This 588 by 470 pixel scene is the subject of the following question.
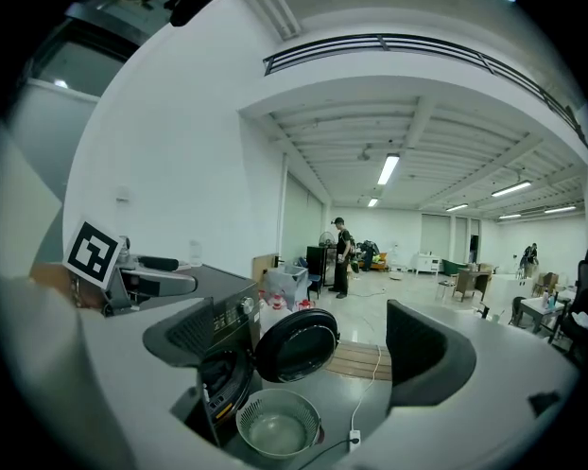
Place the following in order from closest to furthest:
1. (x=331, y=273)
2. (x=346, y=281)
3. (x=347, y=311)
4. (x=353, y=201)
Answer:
(x=347, y=311)
(x=346, y=281)
(x=331, y=273)
(x=353, y=201)

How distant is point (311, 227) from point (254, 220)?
2973 mm

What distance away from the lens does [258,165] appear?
1.736 metres

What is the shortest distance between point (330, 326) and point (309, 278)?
7.252ft

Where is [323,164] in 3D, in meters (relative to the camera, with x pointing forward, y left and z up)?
(2.947, -0.661, 1.586)

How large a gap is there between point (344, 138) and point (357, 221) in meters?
4.213

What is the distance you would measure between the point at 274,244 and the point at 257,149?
1.417m

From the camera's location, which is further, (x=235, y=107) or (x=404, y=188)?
(x=404, y=188)

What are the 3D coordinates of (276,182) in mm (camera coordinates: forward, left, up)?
(2194, 282, 849)

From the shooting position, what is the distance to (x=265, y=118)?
5.050ft

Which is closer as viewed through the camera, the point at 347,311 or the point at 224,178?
the point at 224,178

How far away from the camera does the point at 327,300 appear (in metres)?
2.759

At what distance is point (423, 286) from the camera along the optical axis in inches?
130.83

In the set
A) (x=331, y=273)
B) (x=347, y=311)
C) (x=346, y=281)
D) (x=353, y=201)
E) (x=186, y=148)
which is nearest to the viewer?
(x=186, y=148)

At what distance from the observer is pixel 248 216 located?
1.662 meters

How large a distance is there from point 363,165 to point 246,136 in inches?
96.70

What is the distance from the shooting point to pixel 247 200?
162.4 centimetres

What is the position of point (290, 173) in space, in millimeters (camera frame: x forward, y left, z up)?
(3027, 77, 1372)

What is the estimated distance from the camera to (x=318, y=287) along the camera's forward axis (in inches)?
112.16

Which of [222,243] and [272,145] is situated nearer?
[222,243]

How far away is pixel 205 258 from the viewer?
1.166m

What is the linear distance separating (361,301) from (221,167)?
333.2 cm

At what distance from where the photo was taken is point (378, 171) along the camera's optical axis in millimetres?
2819
